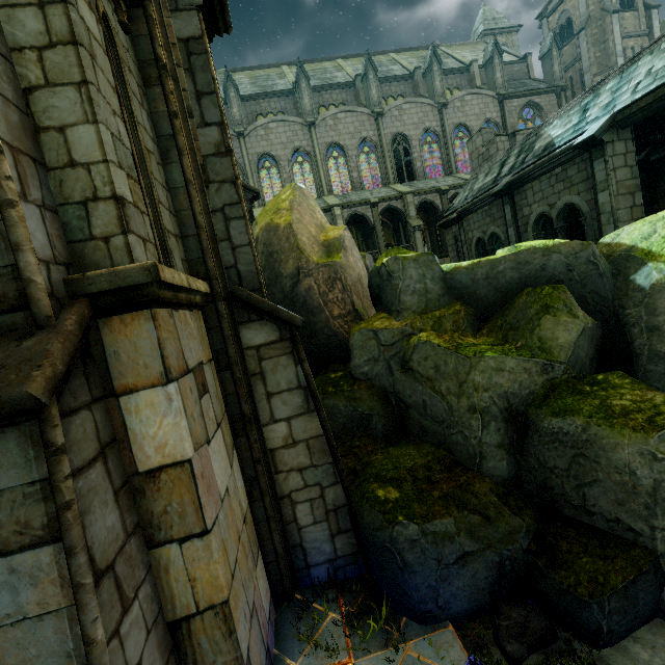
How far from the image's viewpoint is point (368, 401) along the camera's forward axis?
6.04m

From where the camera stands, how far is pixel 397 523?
12.5 ft

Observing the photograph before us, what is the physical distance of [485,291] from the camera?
556cm

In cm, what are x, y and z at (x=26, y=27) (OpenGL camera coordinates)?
(-219, 219, -238)

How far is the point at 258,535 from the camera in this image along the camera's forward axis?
4.30 m

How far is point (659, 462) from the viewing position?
3.18m

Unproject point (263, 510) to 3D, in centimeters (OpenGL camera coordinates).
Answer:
(-90, -232, -433)

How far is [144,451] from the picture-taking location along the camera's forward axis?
2.59 m

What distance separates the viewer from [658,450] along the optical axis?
3.20 m

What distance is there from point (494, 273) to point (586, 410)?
254 centimetres

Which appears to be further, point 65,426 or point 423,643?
point 423,643

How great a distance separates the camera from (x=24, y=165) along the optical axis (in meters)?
2.23

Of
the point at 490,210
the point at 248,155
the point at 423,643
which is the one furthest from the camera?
the point at 248,155

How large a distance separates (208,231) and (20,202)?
2109mm

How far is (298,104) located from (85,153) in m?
34.6

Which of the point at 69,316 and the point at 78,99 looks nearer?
the point at 69,316

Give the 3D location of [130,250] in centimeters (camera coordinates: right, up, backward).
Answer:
(-156, 63, -256)

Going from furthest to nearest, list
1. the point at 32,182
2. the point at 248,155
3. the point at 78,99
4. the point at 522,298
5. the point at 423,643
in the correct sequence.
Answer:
1. the point at 248,155
2. the point at 522,298
3. the point at 423,643
4. the point at 78,99
5. the point at 32,182

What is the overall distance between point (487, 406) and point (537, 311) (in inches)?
64.0

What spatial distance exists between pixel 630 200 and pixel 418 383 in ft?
29.4

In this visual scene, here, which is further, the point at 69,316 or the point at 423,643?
the point at 423,643

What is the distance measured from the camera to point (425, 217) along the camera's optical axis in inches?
1183

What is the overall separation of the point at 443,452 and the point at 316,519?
202 centimetres
